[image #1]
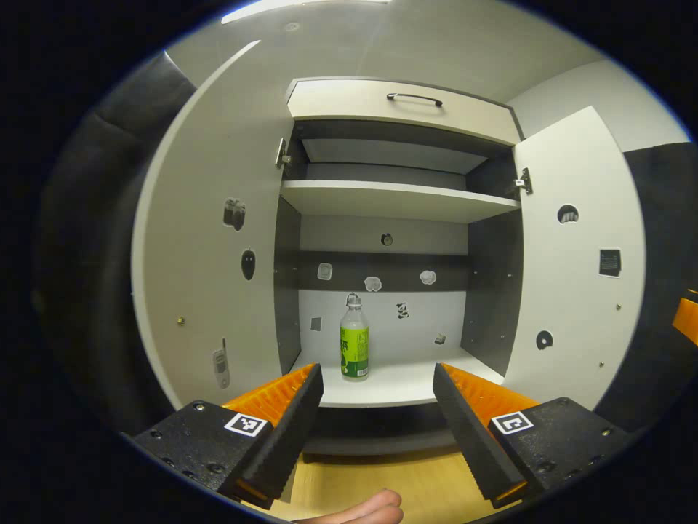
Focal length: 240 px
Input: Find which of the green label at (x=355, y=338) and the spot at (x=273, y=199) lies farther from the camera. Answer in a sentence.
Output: Looking at the green label at (x=355, y=338) and the spot at (x=273, y=199), the one further back is the green label at (x=355, y=338).
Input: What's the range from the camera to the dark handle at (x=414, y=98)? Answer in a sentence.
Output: Measured from the camera, the dark handle at (x=414, y=98) is 35.4 cm away.
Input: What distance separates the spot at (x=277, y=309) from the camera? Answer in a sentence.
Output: The spot at (x=277, y=309) has a depth from the camera of 42.5 cm.
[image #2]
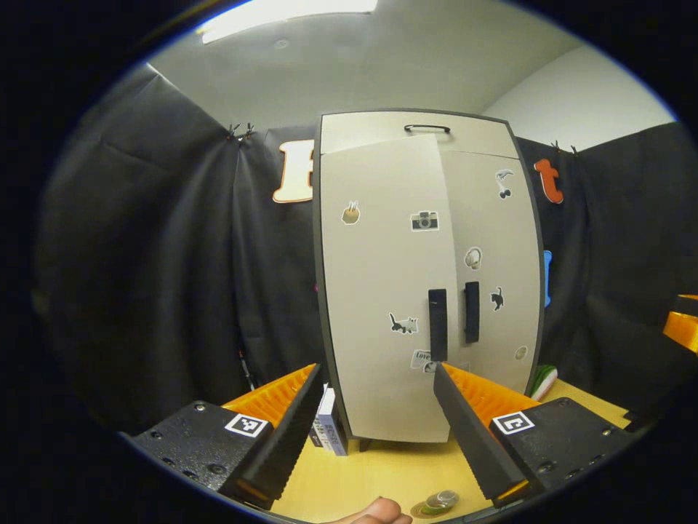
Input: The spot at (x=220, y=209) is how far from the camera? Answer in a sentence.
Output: Measured from the camera, the spot at (x=220, y=209) is 56.7 cm away.
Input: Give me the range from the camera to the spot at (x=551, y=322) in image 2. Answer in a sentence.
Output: The distance between the camera and the spot at (x=551, y=322) in image 2 comes out to 41.1 cm.
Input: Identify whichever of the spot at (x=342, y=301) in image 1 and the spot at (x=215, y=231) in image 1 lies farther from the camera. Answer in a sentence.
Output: Seen from the camera, of the spot at (x=342, y=301) in image 1 and the spot at (x=215, y=231) in image 1 the further one is the spot at (x=342, y=301) in image 1.
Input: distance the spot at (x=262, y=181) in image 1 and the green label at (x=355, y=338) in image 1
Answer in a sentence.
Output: Taking depth into account, the spot at (x=262, y=181) in image 1 and the green label at (x=355, y=338) in image 1 are 37.6 cm apart.
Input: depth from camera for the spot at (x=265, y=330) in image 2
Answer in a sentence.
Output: The depth of the spot at (x=265, y=330) in image 2 is 56.8 cm.
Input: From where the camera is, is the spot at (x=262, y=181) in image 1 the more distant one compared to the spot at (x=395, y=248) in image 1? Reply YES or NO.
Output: NO.
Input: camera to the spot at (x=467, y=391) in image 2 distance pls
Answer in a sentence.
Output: The camera is separated from the spot at (x=467, y=391) in image 2 by 8.9 cm.
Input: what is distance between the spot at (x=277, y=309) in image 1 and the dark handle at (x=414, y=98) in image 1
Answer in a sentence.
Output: The distance separating the spot at (x=277, y=309) in image 1 and the dark handle at (x=414, y=98) in image 1 is roughly 55.8 cm.
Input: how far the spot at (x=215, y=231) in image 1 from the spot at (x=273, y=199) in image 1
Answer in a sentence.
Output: The spot at (x=215, y=231) in image 1 and the spot at (x=273, y=199) in image 1 are 16.1 cm apart.
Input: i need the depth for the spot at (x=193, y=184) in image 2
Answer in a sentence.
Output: The spot at (x=193, y=184) in image 2 sits 48.3 cm from the camera.
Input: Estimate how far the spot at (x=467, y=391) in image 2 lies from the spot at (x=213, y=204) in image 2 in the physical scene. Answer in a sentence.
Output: The vector from the spot at (x=213, y=204) in image 2 to the spot at (x=467, y=391) in image 2 has a length of 68.2 cm.
